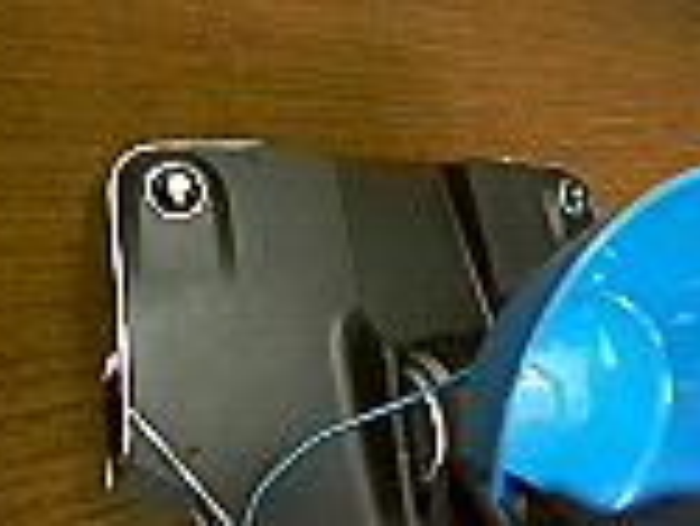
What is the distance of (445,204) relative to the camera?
678mm

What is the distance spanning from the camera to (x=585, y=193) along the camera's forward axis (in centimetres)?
73.2

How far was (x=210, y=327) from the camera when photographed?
467 millimetres

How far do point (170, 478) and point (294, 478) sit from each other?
0.100 meters

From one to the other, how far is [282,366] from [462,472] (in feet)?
1.104

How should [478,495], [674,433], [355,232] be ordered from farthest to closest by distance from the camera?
[355,232], [674,433], [478,495]

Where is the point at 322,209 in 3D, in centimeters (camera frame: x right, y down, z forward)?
(-2.9, -5.7, 54.6)

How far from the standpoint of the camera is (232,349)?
467 millimetres

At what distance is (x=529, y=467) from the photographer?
0.194 meters

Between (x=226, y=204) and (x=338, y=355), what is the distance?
18.4 centimetres

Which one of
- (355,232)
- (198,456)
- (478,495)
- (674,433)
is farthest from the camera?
(355,232)

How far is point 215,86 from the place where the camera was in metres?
0.659

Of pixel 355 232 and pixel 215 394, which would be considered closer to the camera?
pixel 215 394

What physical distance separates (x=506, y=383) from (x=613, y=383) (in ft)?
0.232

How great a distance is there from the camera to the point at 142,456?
1.395ft

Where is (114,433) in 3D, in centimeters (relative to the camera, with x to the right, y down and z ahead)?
(-20.0, 14.7, 45.1)

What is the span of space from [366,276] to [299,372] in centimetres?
14.7

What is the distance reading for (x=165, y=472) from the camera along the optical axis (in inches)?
16.72

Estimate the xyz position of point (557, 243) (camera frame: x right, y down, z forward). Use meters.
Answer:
(0.287, -0.027, 0.684)

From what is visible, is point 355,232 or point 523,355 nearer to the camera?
point 523,355

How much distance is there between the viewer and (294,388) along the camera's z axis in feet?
1.548

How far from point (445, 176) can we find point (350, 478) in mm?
413

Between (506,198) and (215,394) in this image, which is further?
(506,198)
